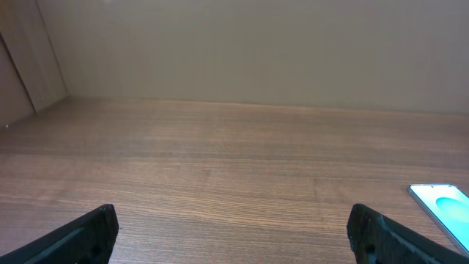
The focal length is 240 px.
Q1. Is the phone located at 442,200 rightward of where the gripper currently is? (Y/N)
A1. Y

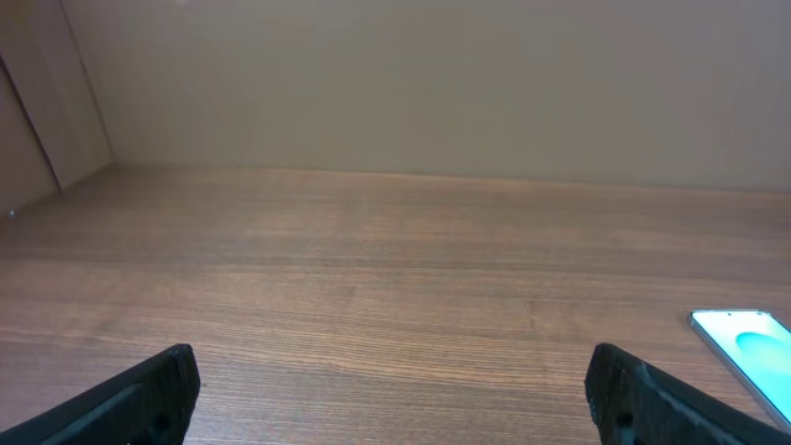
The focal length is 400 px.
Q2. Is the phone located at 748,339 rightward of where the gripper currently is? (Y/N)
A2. Y

